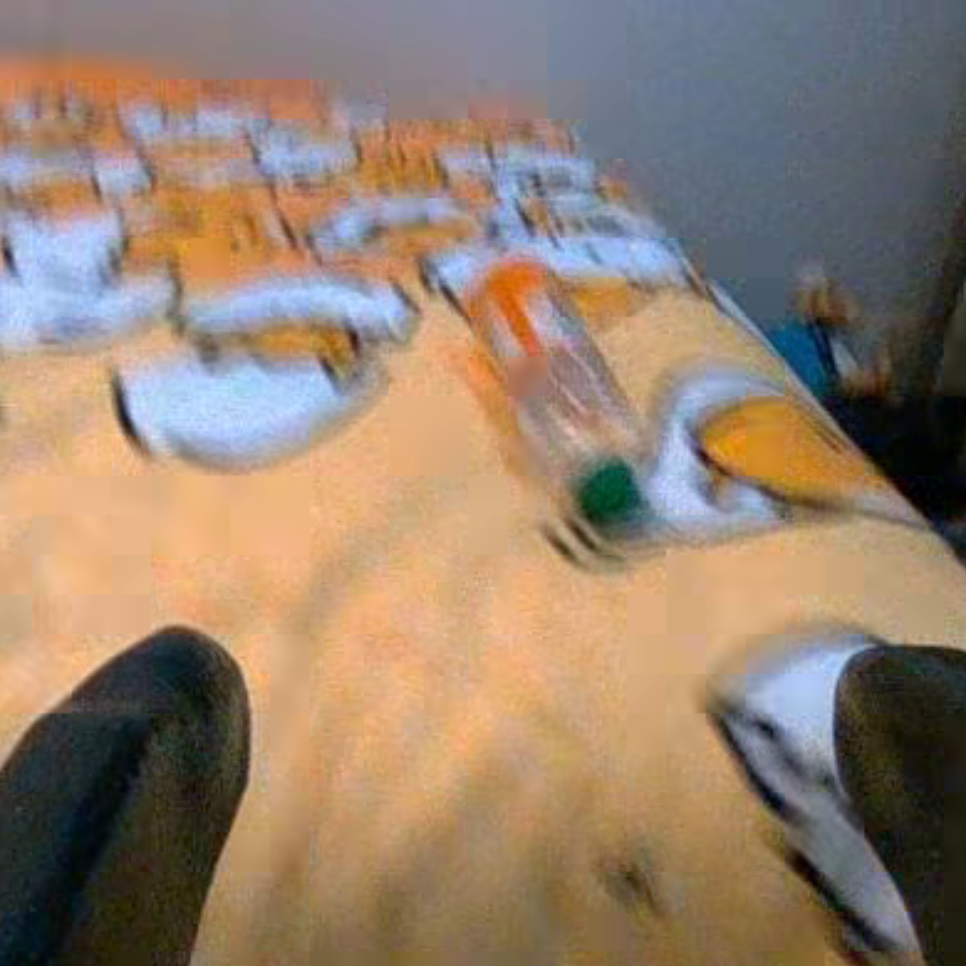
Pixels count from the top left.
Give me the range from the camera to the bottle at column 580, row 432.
Around 47.2 cm.
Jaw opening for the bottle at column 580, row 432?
Around 5.0 cm.
